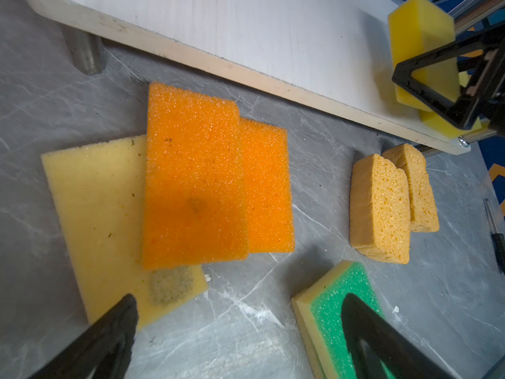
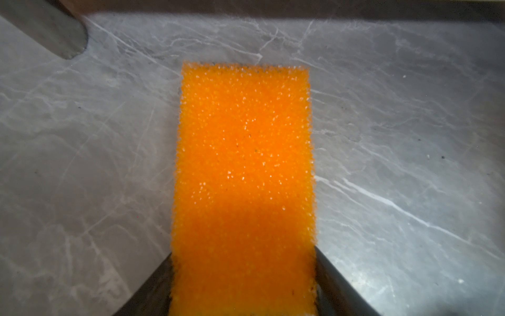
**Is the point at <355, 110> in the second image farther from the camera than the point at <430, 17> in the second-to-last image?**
No.

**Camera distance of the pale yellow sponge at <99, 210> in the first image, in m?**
0.128

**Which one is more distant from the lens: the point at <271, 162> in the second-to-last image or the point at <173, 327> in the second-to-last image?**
point at <271, 162> in the second-to-last image

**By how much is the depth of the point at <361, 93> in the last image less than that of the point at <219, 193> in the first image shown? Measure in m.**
0.030

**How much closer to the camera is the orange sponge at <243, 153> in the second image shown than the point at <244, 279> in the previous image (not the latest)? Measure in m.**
0.098

